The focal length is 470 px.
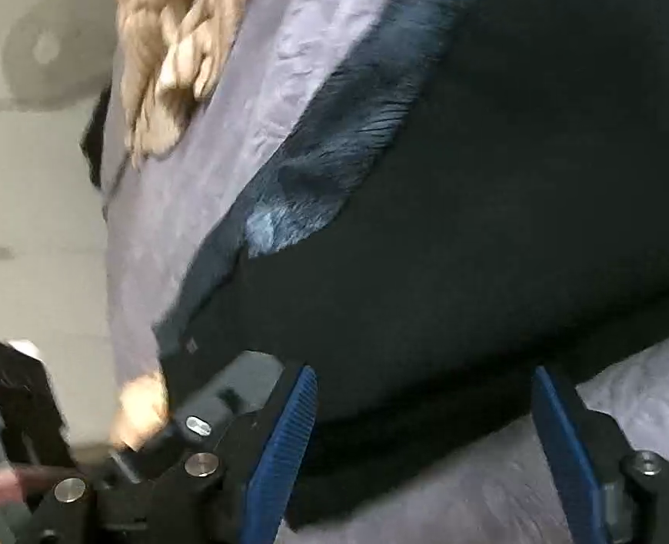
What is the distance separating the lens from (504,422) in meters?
0.154

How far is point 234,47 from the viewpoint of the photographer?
14.89 inches

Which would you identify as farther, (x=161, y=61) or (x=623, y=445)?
(x=161, y=61)

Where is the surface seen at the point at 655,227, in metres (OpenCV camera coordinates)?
(0.078, -0.011, 0.097)

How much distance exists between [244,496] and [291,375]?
41 mm

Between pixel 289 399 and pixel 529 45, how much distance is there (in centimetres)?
12.2

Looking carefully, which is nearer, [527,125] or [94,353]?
[527,125]

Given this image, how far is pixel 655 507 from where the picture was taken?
0.178ft

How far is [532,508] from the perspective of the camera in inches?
5.41

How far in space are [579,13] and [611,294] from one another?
0.083 metres

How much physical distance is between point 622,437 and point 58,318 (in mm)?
1994

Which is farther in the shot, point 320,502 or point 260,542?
point 320,502

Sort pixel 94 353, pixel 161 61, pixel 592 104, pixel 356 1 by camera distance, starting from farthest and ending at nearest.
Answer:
pixel 94 353 > pixel 161 61 > pixel 356 1 > pixel 592 104

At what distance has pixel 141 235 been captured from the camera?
701 mm

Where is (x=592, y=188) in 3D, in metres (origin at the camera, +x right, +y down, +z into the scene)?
(0.068, -0.022, 0.111)

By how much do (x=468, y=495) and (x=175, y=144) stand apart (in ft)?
1.554

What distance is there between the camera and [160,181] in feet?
1.919

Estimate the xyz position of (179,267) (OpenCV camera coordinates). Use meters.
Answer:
(-0.160, -0.004, 0.470)

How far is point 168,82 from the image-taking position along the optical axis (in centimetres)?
42.3

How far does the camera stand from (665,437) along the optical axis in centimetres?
9.8

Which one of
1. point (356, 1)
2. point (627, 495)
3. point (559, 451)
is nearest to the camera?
point (627, 495)

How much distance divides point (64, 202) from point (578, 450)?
2.146 metres

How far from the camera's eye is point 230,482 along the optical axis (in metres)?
0.078
